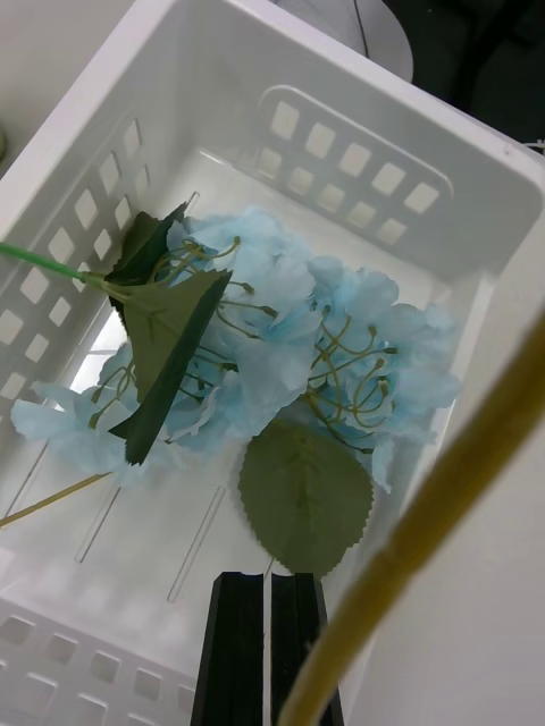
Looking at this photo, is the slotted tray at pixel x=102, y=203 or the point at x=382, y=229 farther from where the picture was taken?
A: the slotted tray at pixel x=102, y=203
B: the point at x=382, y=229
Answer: B
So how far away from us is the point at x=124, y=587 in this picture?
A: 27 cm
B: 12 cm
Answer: A
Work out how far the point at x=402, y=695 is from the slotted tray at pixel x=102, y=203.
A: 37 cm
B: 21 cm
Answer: A
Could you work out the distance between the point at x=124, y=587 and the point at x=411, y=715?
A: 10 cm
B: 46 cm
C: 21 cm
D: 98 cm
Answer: C
